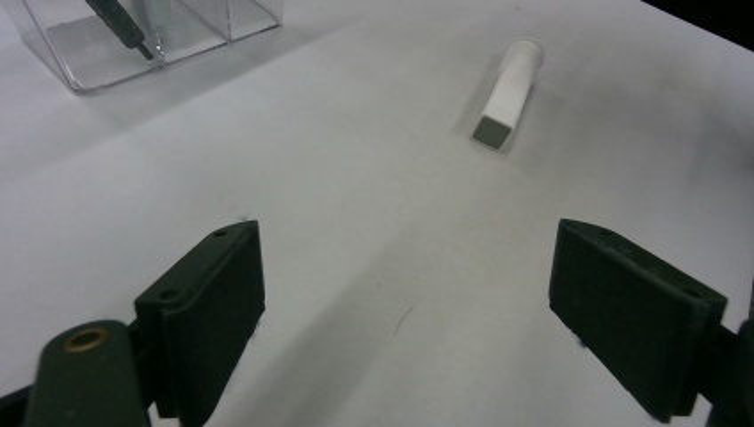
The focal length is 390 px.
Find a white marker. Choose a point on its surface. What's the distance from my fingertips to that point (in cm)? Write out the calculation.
Where the fingertips would meet: pixel (409, 239), depth ≈ 11.4 cm
White marker: pixel (525, 56), depth ≈ 24.6 cm
Forward = object depth − fingertip depth = 24.6 − 11.4 = 13.2 cm
Right of the fingertips ≈ 8.5 cm
Down from the fingertips ≈ -10.8 cm
Distance = √(forward² + right² + down²) = √(13.2² + 8.5² + (-10.8)²) = 19.1 cm
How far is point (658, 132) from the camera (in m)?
0.273
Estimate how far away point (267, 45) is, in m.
0.235
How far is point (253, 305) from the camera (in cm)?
9.1
